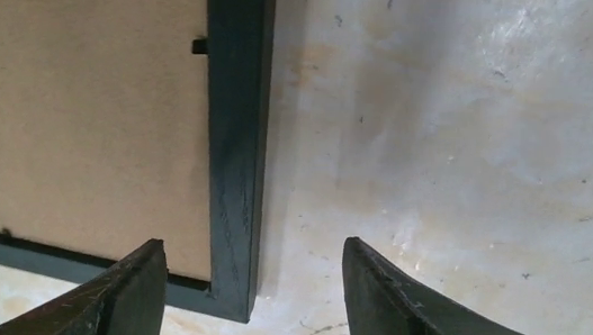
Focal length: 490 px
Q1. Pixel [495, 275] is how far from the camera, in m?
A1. Approximately 0.173 meters.

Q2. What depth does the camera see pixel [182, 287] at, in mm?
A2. 188 millimeters from the camera.

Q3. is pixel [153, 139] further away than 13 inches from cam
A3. no

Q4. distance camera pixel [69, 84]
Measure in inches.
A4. About 5.9 inches from the camera.

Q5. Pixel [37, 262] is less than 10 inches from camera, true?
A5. yes

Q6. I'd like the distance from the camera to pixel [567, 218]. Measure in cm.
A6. Looks like 15.4 centimeters.

